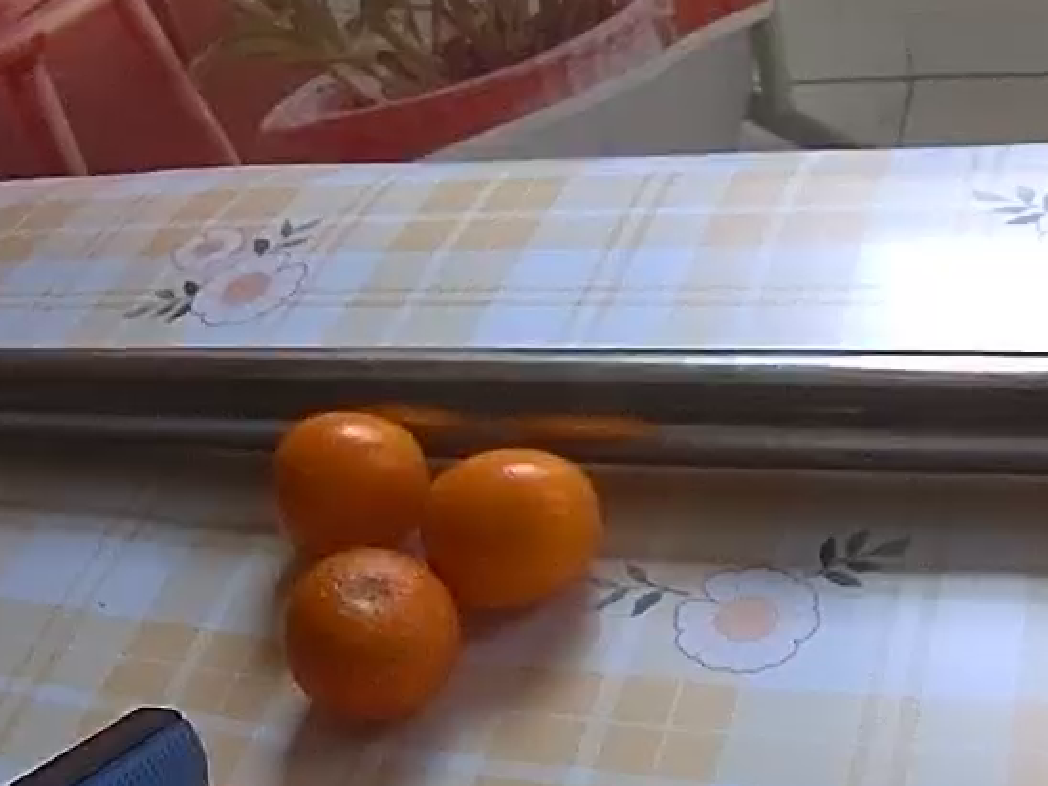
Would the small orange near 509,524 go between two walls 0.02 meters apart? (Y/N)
N
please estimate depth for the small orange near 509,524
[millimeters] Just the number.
308
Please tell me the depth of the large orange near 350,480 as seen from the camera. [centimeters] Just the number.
32.6
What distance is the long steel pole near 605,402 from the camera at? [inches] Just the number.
13.3
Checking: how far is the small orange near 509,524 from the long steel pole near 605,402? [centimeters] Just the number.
4.3
